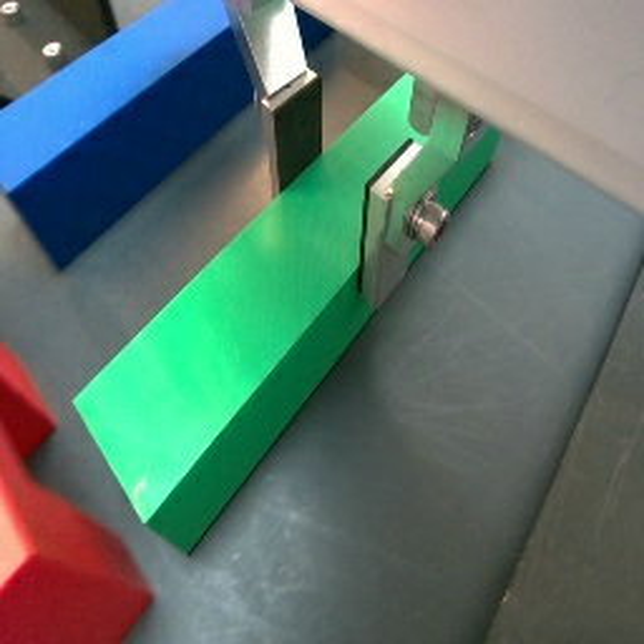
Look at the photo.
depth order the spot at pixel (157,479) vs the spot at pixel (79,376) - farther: the spot at pixel (79,376)
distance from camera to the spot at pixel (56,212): 16.2 cm
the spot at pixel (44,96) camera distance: 16.7 cm
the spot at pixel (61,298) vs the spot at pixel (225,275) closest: the spot at pixel (225,275)
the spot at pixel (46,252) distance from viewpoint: 16.6 cm
